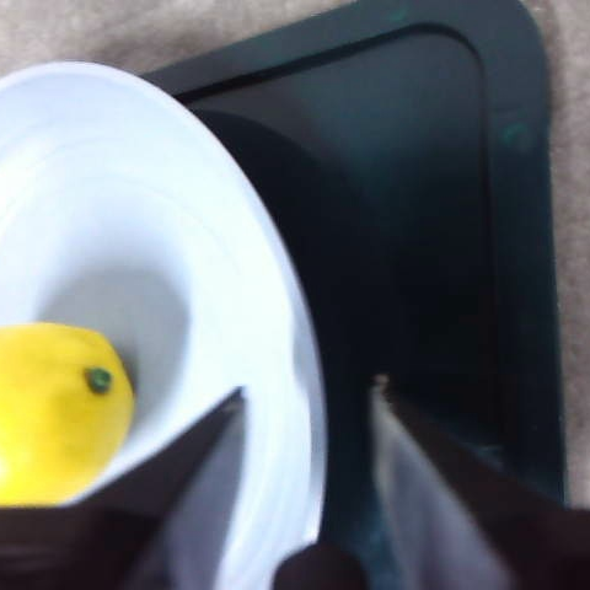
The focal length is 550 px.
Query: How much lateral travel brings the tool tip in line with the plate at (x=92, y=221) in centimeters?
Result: 7.1 cm left
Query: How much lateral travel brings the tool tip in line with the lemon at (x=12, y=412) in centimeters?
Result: 7.3 cm left
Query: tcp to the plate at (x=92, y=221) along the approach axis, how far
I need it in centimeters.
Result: 7.0 cm
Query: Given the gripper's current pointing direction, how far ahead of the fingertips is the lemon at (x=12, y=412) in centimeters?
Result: 1.1 cm
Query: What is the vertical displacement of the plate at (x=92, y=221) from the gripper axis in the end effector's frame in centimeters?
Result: 2.9 cm up
